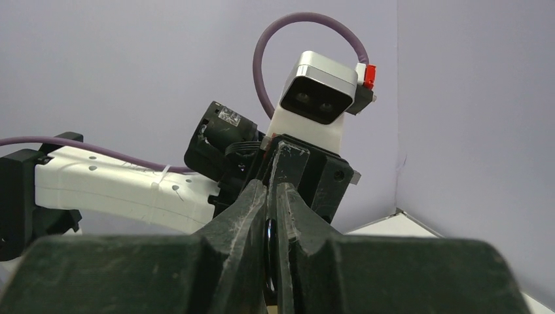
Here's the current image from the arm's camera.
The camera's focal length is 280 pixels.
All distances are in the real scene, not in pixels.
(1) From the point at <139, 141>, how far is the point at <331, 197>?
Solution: about 535 mm
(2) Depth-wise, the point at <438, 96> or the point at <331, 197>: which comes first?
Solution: the point at <331, 197>
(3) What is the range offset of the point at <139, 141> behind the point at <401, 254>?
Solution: about 571 mm
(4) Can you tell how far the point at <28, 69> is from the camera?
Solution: about 501 mm
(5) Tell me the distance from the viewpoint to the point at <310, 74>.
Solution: about 176 mm
